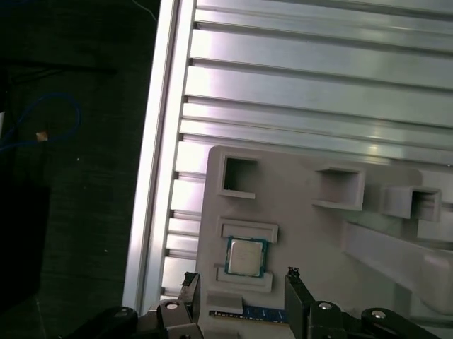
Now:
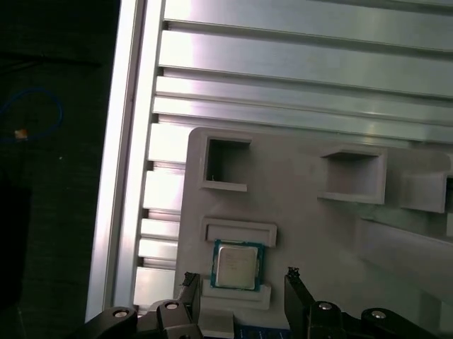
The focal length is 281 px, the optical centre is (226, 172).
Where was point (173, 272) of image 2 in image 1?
[194, 261]
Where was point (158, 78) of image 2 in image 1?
[184, 104]
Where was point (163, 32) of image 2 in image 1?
[189, 67]
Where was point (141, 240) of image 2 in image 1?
[168, 235]
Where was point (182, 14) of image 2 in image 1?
[204, 53]
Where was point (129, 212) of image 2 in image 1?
[159, 213]
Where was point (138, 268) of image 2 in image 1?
[165, 258]
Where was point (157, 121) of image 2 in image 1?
[183, 139]
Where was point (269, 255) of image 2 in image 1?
[271, 249]
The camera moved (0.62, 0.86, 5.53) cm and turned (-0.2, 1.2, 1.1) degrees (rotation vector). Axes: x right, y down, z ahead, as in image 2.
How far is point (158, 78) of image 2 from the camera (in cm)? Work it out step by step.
Match in image 1: (184, 104)
Lens distortion: small
Corrected for the turn = (184, 104) rotated by (0.2, -1.2, -1.1) degrees = (177, 104)
Parallax in y = 104 - 78 = 26 px
Pixels from centre = 104 - 172 = -68 px
Depth = (focal length * move down - pixels from centre * move ahead) / parallax = (281 * 0.86 - (-68) * 5.53) / 26 = (241.66 - (-376.04)) / 26 = 617.7 / 26 = 23.8 cm
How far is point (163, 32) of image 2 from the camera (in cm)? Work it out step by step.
Match in image 1: (189, 67)
Lens distortion: small
Corrected for the turn = (189, 67) rotated by (0.2, -1.2, -1.1) degrees = (181, 66)
Parallax in y = 66 - 32 = 34 px
Pixels from centre = 66 - 172 = -106 px
Depth = (focal length * move down - pixels from centre * move ahead) / parallax = (281 * 0.86 - (-106) * 5.53) / 34 = (241.66 - (-586.18)) / 34 = 827.84 / 34 = 24.3 cm
